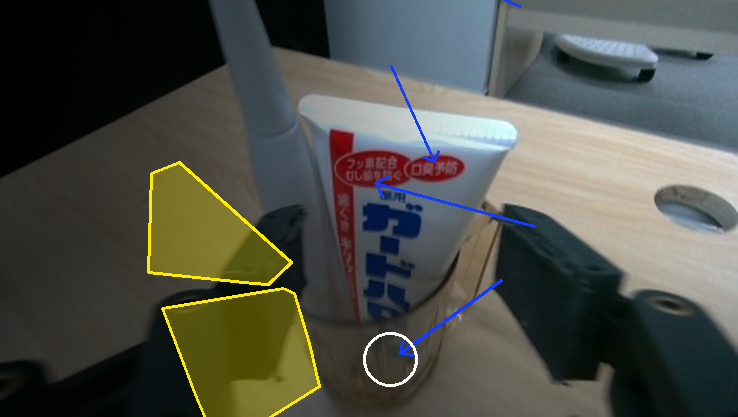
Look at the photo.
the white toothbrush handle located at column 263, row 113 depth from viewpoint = 0.099 metres
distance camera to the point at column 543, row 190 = 0.297 metres
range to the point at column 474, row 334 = 0.218 metres
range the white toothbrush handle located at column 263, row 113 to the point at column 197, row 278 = 0.204 metres
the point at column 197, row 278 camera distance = 0.265 metres
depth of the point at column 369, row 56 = 1.538 metres
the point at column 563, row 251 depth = 0.074 metres
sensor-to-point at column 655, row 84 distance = 1.431 metres
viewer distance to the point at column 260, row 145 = 0.105 metres
